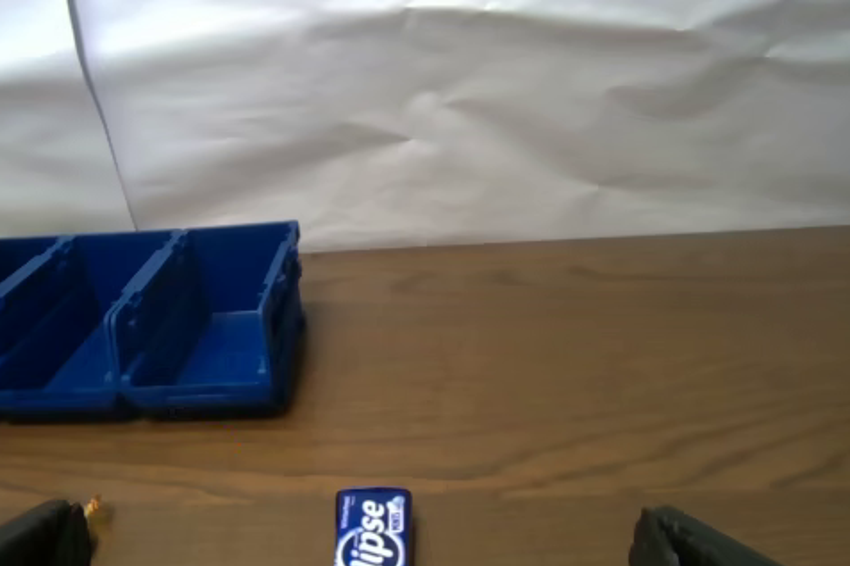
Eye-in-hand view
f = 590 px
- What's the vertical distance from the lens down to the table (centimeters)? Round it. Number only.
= 25
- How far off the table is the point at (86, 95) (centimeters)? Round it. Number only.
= 18
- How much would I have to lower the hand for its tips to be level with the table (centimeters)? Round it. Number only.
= 17
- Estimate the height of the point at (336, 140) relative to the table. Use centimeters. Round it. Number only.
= 12
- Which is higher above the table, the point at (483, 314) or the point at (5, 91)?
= point at (5, 91)
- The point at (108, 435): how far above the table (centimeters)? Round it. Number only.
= 0
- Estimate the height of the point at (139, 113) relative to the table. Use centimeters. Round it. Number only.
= 16
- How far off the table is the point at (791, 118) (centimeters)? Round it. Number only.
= 11
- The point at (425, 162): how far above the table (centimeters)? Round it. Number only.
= 9
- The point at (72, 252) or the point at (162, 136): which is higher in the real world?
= point at (162, 136)
